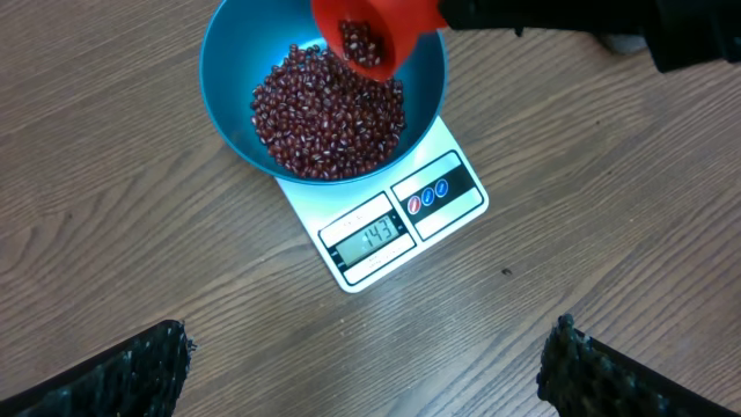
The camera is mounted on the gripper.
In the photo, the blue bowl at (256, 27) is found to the left of the gripper.
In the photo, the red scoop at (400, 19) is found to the right of the gripper.
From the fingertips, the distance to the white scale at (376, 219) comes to 22.9cm.
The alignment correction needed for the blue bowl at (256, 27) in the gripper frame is 9.0cm left and 7.2cm up.
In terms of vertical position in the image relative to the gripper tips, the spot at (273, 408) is further down.
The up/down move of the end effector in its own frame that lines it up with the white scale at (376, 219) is 7.7cm down.
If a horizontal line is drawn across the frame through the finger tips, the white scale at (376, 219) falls above it.
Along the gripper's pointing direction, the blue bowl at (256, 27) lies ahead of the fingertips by 25.1cm.
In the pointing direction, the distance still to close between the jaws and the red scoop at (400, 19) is 14.3cm.
